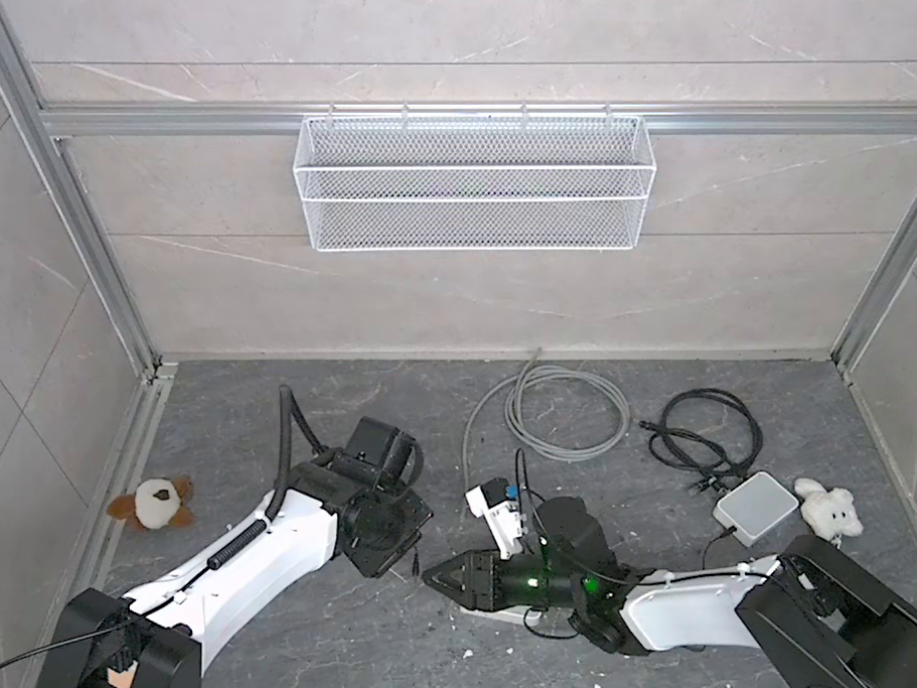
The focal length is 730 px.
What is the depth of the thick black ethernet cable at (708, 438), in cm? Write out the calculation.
Real size ~ 17.0 cm
Edge pixels: (669, 399), (746, 476)
Apparent size = sqrt((746 - 669)**2 + (476 - 399)**2) = 109 px
Distance = focal length * real size / apparent size = 730 * 17.0 / 109 = 113.9 cm
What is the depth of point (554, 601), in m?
0.792
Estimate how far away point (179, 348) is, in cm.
125.2
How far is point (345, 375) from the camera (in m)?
1.220
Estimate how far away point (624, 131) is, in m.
0.942
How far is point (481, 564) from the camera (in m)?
0.798
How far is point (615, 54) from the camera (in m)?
0.891
